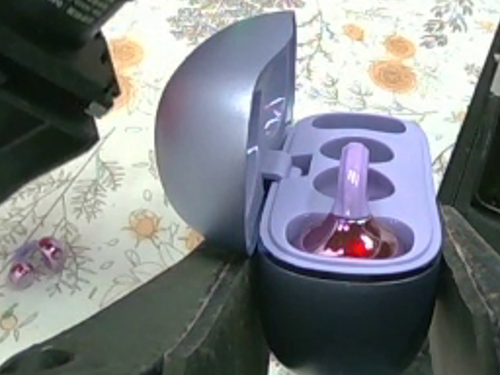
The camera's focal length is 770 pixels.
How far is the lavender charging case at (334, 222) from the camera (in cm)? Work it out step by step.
Real size ~ 5.5 cm
Edges: (209, 38), (420, 348)
Size in pixels = sqrt((420 - 209)**2 + (348 - 38)**2) = 375 px
Depth = focal length * real size / size in pixels = 770 * 5.5 / 375 = 11.3 cm
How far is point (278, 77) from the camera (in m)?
0.119
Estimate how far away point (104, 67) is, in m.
0.339
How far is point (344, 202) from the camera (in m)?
0.117
